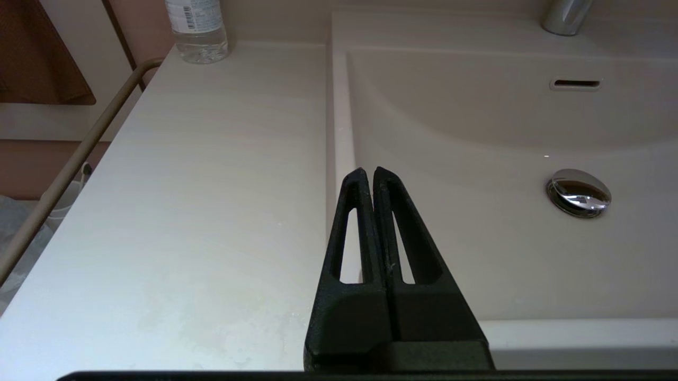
- camera range to the counter near (201, 185): 33.2 cm
- the point at (175, 243) depth: 28.8 cm
- sensor-to-point at (544, 251) distance: 37.4 cm
